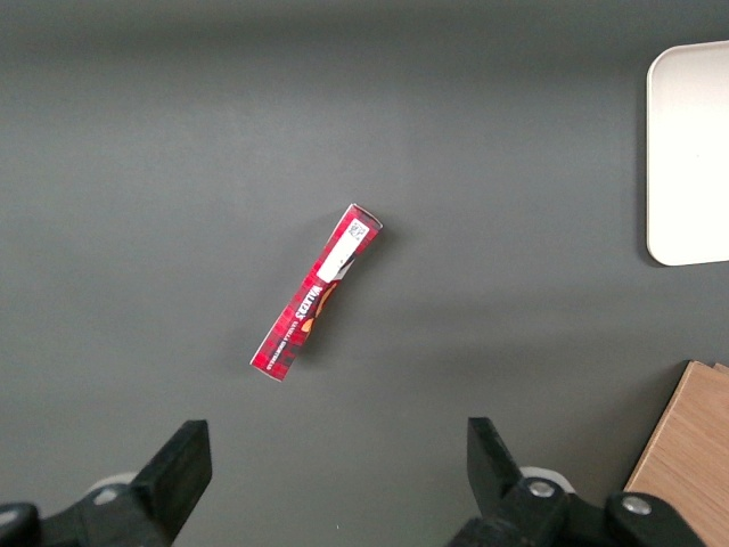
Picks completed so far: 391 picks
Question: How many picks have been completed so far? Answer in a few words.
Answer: 391 picks

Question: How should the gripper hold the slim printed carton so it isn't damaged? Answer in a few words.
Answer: Gently, across its narrow width

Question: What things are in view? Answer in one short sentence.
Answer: A red box, a white tray-like object, a wooden object and two black gripper fingers are in view on a grey surface.

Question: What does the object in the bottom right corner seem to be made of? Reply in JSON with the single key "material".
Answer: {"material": "wood"}

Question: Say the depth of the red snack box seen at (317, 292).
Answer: 50 centimetres.

